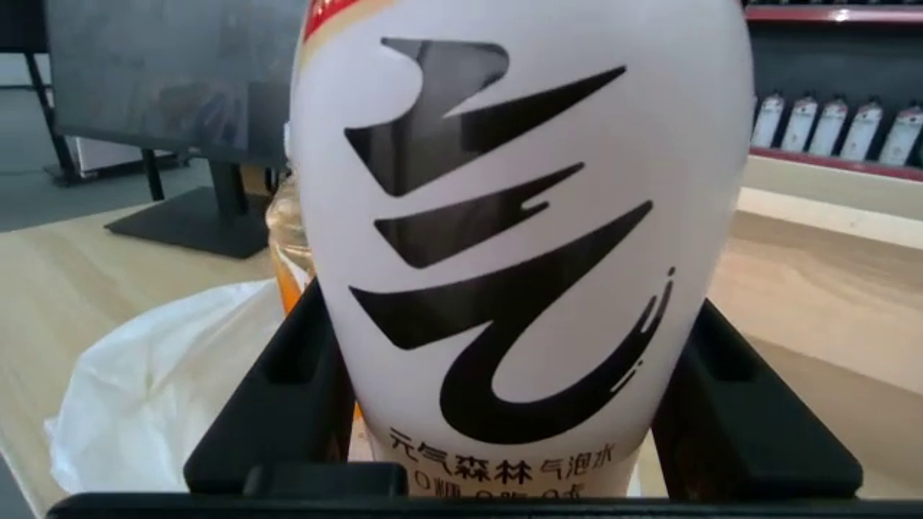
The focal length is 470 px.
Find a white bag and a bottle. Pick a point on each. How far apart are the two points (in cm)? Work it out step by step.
White bag: pixel (155, 379), depth ≈ 30.5 cm
Bottle: pixel (521, 173), depth ≈ 5.5 cm
Difference across the image ≈ 22.3 cm
Depth difference = 30.5 − 5.5 = 25.0 cm
Total distance = √(difference across the image² + depth difference²) = √(22.3² + 25.0²) = 33.5 cm
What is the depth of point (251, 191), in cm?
73.3
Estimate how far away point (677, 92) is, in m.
0.053
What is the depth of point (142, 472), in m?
0.241
